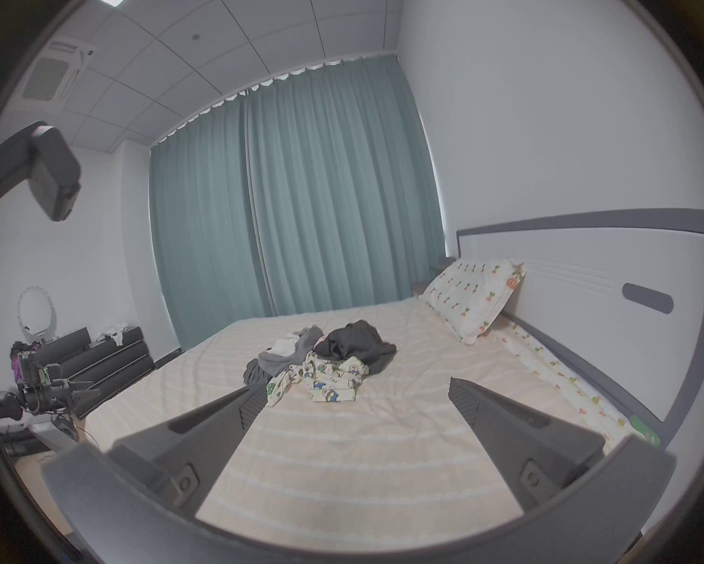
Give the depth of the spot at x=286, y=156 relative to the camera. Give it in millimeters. 1557
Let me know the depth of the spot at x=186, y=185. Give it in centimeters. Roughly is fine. 165
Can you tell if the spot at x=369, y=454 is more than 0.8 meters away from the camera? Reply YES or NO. NO
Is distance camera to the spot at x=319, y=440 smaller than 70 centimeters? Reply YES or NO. YES
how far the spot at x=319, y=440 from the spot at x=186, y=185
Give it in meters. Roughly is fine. 2.59
